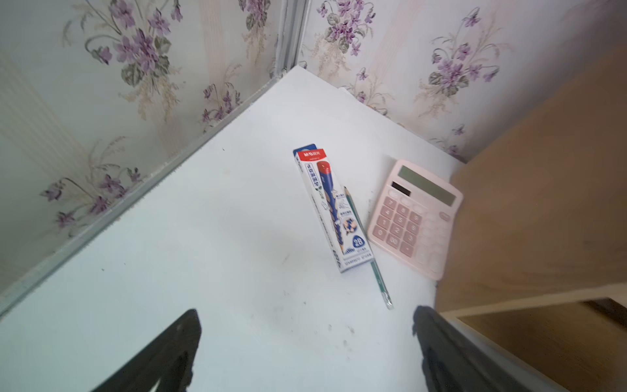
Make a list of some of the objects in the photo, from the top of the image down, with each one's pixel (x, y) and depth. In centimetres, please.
- pink calculator: [412, 219]; 33.1 cm
- pencil box: [349, 248]; 29.0 cm

